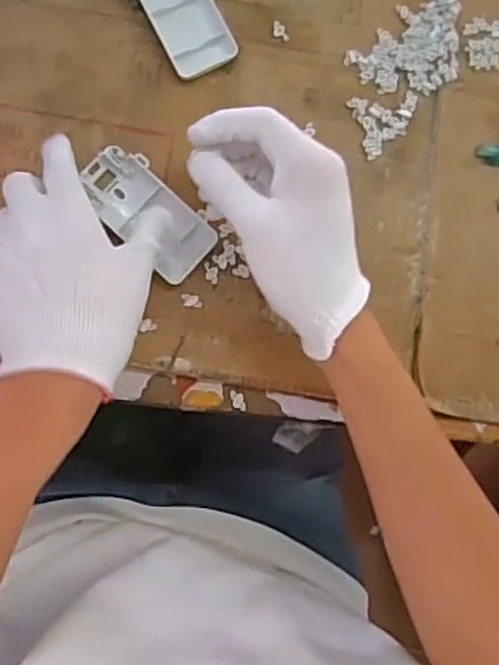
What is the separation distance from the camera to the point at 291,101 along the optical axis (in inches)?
17.96

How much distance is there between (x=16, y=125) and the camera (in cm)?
41.8

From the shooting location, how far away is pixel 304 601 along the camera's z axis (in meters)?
0.49

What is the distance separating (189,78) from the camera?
0.43 m

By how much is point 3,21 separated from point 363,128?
10.16 inches

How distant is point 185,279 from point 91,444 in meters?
0.24

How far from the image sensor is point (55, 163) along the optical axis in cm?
37.9

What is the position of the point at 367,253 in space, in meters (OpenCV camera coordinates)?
(0.077, -0.056, 0.469)

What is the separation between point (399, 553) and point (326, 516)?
0.677ft

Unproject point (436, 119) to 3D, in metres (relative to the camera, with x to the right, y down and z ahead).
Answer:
(0.129, -0.151, 0.477)

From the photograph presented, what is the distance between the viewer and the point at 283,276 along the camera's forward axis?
0.38 metres

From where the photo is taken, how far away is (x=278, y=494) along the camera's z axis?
0.61 metres

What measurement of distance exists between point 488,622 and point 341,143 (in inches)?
11.47

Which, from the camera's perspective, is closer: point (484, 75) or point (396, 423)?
point (396, 423)

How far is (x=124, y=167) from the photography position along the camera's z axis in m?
0.42

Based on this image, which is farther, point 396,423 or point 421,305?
point 421,305

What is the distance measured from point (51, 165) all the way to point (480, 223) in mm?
295

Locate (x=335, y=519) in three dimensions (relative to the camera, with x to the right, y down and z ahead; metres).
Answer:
(0.069, 0.155, 0.625)

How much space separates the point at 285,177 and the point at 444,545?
21.6cm

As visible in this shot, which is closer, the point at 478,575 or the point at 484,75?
the point at 478,575

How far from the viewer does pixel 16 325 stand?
352mm
